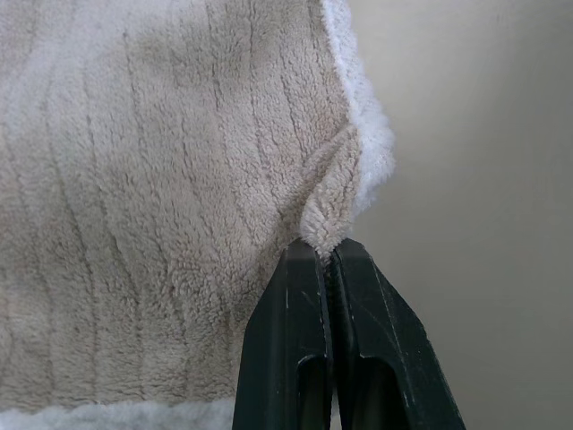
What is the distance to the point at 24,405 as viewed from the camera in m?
0.085

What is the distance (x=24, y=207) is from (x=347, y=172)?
0.292 ft

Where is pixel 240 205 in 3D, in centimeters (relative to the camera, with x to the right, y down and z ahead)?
(-1.3, -0.3, 9.8)

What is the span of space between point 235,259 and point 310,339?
3.9 cm

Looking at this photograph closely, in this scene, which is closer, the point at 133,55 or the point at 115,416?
the point at 115,416

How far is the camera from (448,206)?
0.346 feet

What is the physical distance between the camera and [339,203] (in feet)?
0.290

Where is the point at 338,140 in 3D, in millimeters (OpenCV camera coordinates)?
(14, -21, 98)

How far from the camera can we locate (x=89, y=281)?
9.3 centimetres

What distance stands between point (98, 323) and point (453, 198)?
10.6 cm

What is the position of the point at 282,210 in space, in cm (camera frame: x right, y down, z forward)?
(-0.1, -0.2, 9.7)

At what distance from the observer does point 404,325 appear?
6.3cm

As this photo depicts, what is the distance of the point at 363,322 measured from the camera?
63mm

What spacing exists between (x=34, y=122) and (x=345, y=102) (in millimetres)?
91

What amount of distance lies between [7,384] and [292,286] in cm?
7.8

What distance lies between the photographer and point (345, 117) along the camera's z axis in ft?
0.335

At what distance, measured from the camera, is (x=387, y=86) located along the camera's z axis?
113mm

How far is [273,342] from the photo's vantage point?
6.0cm
